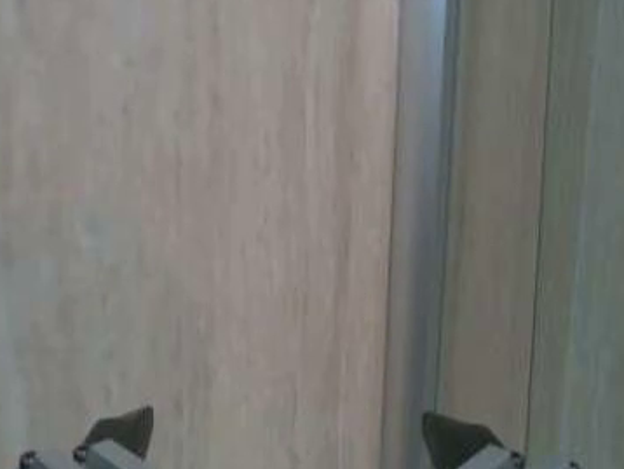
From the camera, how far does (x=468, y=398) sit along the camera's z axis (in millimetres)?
540

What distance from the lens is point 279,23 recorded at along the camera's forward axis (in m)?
0.38

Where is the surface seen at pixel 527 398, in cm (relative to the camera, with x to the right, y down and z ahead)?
(18.7, 10.8, 51.5)

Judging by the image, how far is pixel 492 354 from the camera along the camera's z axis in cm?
52.7

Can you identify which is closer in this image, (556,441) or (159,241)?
(159,241)

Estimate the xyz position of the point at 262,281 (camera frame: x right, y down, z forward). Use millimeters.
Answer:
(-36, 25, 392)

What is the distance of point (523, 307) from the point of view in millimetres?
510

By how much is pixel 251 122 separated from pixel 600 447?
0.35m

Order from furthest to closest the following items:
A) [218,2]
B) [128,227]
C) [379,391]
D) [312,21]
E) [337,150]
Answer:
[379,391], [337,150], [312,21], [218,2], [128,227]

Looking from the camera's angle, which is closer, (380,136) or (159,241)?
(159,241)

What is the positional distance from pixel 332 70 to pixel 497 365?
0.25 m

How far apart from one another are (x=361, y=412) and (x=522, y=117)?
0.778ft

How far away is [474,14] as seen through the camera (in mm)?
510

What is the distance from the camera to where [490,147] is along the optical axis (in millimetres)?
510

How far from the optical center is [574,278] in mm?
490

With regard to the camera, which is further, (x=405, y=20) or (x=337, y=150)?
(x=405, y=20)

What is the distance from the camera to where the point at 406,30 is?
1.679 ft

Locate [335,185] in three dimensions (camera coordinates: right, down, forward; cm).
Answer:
(1.7, -2.9, 45.3)

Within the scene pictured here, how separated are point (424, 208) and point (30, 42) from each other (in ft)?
1.20

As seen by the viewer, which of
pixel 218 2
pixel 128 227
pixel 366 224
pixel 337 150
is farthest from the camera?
pixel 366 224

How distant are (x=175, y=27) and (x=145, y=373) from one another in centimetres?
14.9

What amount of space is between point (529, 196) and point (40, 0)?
40.0 cm

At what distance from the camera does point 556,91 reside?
1.579 feet
